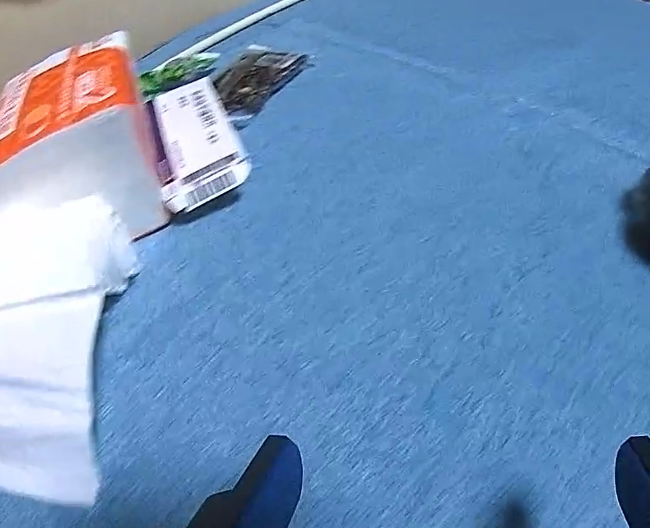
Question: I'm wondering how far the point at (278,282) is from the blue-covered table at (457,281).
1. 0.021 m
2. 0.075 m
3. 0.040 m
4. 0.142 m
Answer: 2.

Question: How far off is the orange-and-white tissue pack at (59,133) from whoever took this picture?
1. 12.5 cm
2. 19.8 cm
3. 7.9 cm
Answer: 2.

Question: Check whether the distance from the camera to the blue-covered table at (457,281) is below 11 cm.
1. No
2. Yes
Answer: 1.

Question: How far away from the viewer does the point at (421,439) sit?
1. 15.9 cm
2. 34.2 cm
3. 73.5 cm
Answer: 1.

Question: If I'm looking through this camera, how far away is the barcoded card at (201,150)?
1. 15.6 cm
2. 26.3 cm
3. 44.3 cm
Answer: 2.

